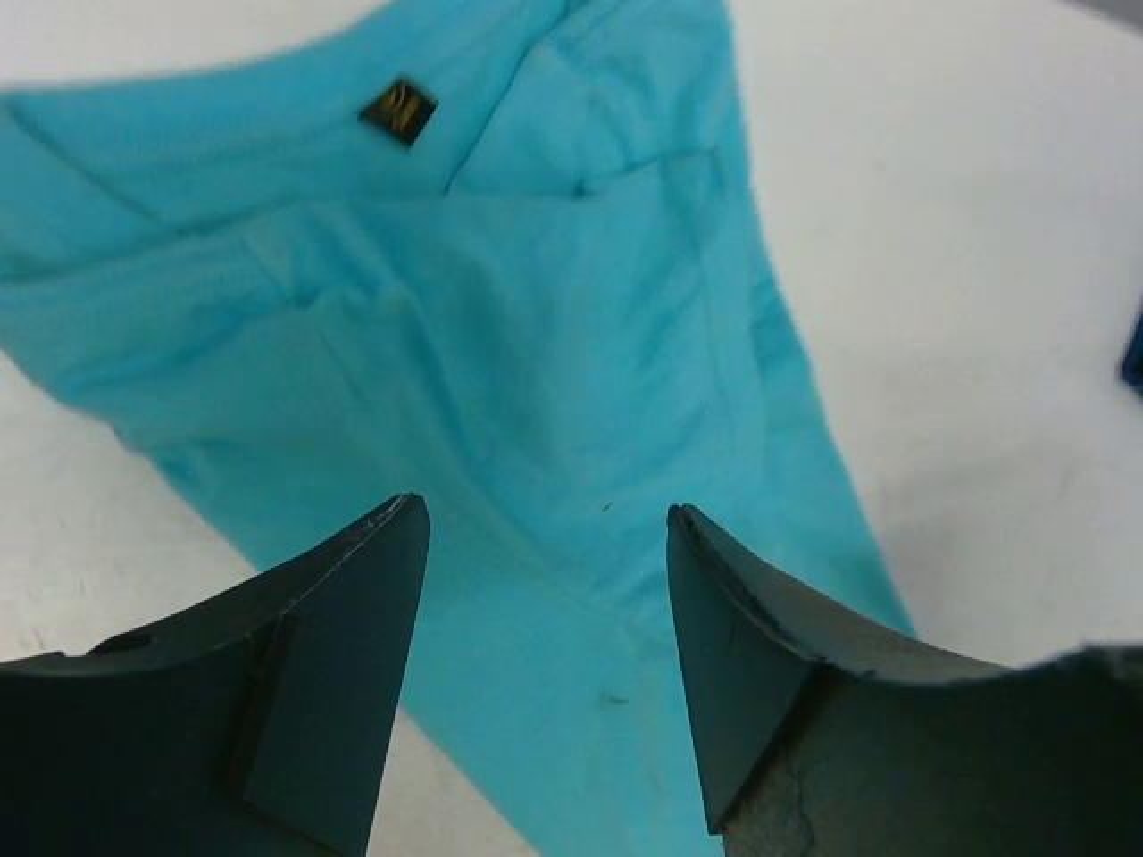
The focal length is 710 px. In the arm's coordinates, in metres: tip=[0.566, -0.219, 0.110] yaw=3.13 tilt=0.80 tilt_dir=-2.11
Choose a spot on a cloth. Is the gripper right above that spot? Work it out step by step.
Cloth: pixel (518, 320)
Where the gripper would land: (429, 435)
Gap right in the picture ≈ 0.033 m
Gap up in the picture ≈ 0.036 m
Picture right, in the arm's axes = (cos(yaw), sin(yaw)) = (cos(3.13), sin(3.13)) = (-1.000, 0.012)
Picture up, in the arm's axes = (-sin(yaw), cos(yaw)) = (-0.012, -1.000)
Move = gap right × picture right + gap up × picture up = 0.033 × (-1.000, 0.012) + 0.036 × (-0.012, -1.000) = (-0.033, -0.036) m
Goal = tip + move = (0.566, -0.219) + (-0.033, -0.036) = (0.533, -0.255) m
Distance to move = √((-0.033)² + (-0.036)²) = 0.049 m
Lined up (within 0.02 m)? 0.049 ≥ 0.02, so no
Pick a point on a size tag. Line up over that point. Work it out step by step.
Size tag: pixel (402, 108)
Where the gripper would land: (429, 435)
Gap right in the picture ≈ -0.003 m
Gap up in the picture ≈ 0.099 m
Picture right, in the arm's axes = (cos(yaw), sin(yaw)) = (cos(3.13), sin(3.13)) = (-1.000, 0.012)
Picture up, in the arm's axes = (-sin(yaw), cos(yaw)) = (-0.012, -1.000)
Move = gap right × picture right + gap up × picture up = -0.003 × (-1.000, 0.012) + 0.099 × (-0.012, -1.000) = (0.002, -0.099) m
Goal = tip + move = (0.566, -0.219) + (0.002, -0.099) = (0.568, -0.318) m
Distance to move = √(0.002² + (-0.099)²) = 0.099 m
Lined up before the move (within 0.02 m)? 0.099 ≥ 0.02, so no
